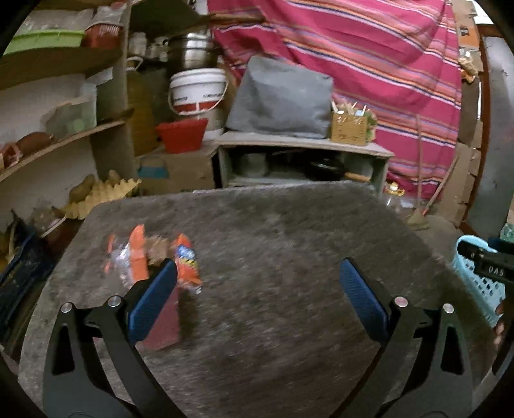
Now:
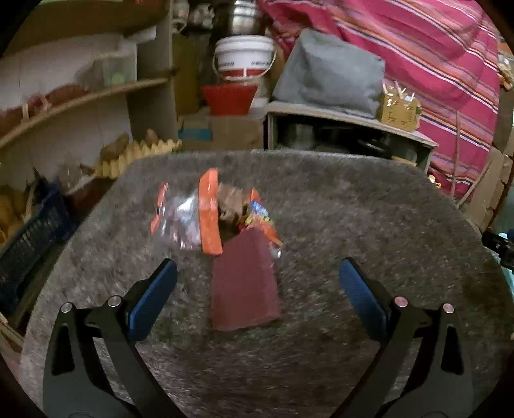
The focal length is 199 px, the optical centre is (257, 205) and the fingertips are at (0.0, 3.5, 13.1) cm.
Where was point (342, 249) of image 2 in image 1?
[256, 284]
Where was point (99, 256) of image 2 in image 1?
[70, 293]
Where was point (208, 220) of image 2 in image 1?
[138, 266]
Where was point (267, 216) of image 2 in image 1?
[191, 258]
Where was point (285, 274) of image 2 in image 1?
[201, 307]
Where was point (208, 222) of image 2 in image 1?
[139, 268]
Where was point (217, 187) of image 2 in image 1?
[143, 239]
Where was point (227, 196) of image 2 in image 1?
[152, 246]
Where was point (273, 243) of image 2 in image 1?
[190, 282]
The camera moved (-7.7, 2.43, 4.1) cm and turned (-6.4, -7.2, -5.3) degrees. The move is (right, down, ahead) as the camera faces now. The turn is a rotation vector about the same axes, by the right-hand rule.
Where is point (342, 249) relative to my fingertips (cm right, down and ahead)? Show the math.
Same point in image 1: (256, 284)
Lens distortion: too large to triangulate
Depth ≈ 21.0 cm
Right of the camera ≈ 9.8 cm
Down from the camera ≈ 5.1 cm
Offset = (right, down, depth) - fingertips = (9.8, 5.1, 21.0) - (0.0, 3.5, 13.1) = (9.8, 1.6, 7.9) cm
Would closing now pinch that exact spot? no
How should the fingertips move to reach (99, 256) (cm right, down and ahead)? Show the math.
Same point in image 1: (70, 293)
Lens distortion: too large to triangulate
Depth ≈ 18.6 cm
Right of the camera ≈ -20.0 cm
Down from the camera ≈ 6.5 cm
Offset = (right, down, depth) - fingertips = (-20.0, 6.5, 18.6) - (0.0, 3.5, 13.1) = (-20.0, 3.0, 5.5) cm
Would closing now pinch that exact spot? no
